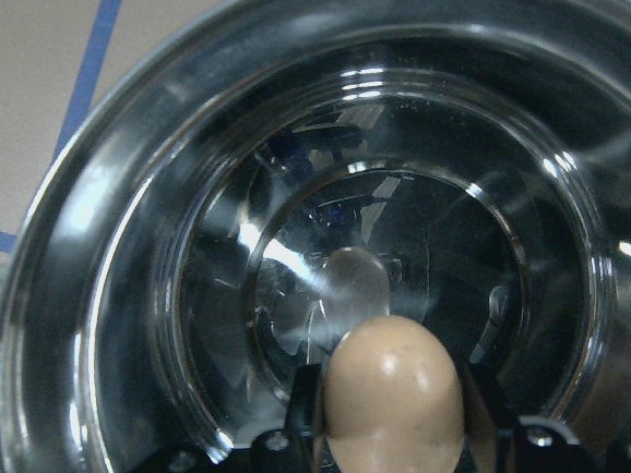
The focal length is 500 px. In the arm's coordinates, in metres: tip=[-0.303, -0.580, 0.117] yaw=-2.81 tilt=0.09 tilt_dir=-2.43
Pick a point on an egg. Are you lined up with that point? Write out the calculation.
Egg: at (391, 388)
Spot straight below the gripper: (391, 394)
Gap right in the picture: about -0.003 m
Gap up in the picture: about 0.010 m
Picture right, in the arm's axes = (cos(yaw), sin(yaw)) = (cos(-2.81), sin(-2.81)) = (-0.946, -0.326)
Picture up, in the arm's axes = (-sin(yaw), cos(yaw)) = (0.326, -0.946)
Move = gap right * picture right + gap up * picture up = -0.003 * (-0.946, -0.326) + 0.010 * (0.326, -0.946) = (0.006, -0.008) m
New position = tip + move = (-0.303, -0.580) + (0.006, -0.008) = (-0.297, -0.588) m
Distance to move = sqrt(0.006^2 + (-0.008)^2) = 0.010 m
Lined up (within 0.02 m)? 0.010 < 0.02, so yes
